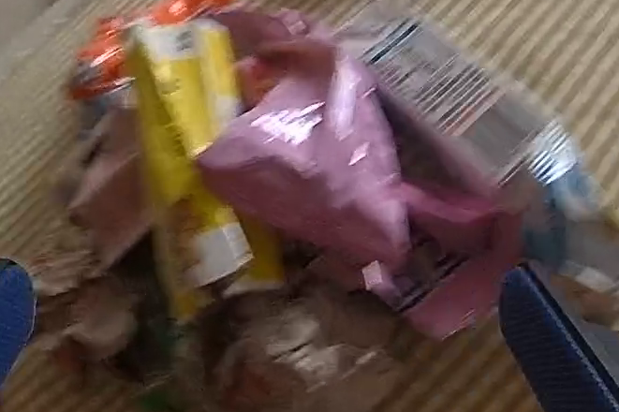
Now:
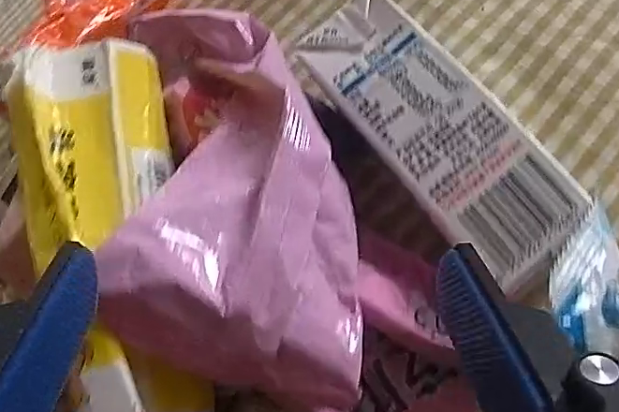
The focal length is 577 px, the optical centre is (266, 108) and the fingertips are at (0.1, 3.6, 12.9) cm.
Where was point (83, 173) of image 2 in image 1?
[187, 106]
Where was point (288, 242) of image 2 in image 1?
[349, 136]
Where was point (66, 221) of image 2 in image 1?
[180, 134]
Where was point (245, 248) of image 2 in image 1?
[320, 138]
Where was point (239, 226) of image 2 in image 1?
[313, 127]
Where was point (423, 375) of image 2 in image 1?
[446, 261]
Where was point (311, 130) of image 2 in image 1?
[358, 71]
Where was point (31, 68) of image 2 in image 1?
[142, 34]
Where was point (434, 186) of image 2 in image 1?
[438, 120]
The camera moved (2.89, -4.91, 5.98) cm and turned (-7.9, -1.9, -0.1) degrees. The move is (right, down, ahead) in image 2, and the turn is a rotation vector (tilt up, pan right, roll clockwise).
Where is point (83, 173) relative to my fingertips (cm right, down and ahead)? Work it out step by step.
Same point in image 1: (187, 106)
Lens distortion: small
Corrected for the turn = (187, 106) rotated by (7.9, 1.9, 0.1) degrees = (206, 26)
Parallax in y = 26 − 173 = -147 px
Pixels from centre = 26 − 108 = -82 px
Depth = (focal length × move down − pixels from centre × move ahead) ÷ parallax = (577 × (-4.91) − (-82) × 5.98) ÷ (-147) = (-2833.07 − (-490.36)) ÷ (-147) = -2342.71 ÷ (-147) = 15.9 cm
Right of the camera ≈ -5.2 cm
Down from the camera ≈ 1.9 cm
Offset = (right, down, depth) − fingertips = (-5.2, 1.9, 15.9) − (0.1, 3.6, 12.9) = (-5.3, -1.7, 3.0) cm
Would closing now pinch that exact spot? no
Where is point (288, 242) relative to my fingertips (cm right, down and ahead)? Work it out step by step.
Same point in image 1: (349, 136)
Lens distortion: small
Corrected for the turn = (349, 136) rotated by (7.9, 1.9, 0.1) degrees = (369, 56)
Parallax in y = 56 − 242 = -186 px
Pixels from centre = 56 − 108 = -52 px
Depth = (focal length × move down − pixels from centre × move ahead) ÷ parallax = (577 × (-4.91) − (-52) × 5.98) ÷ (-186) = (-2833.07 − (-310.96)) ÷ (-186) = -2522.11 ÷ (-186) = 13.6 cm
Right of the camera = (x − centre x) × depth ÷ focal length = (288 − 266) × 13.6 ÷ 577 = 0.5 cm
Down from the camera = (y − centre y) × depth ÷ focal length = (242 − 108) × 13.6 ÷ 577 = 3.2 cm
Offset = (right, down, depth) − fingertips = (0.5, 3.2, 13.6) − (0.1, 3.6, 12.9) = (0.4, -0.4, 0.7) cm
Would closing now pinch that exact spot? maybe
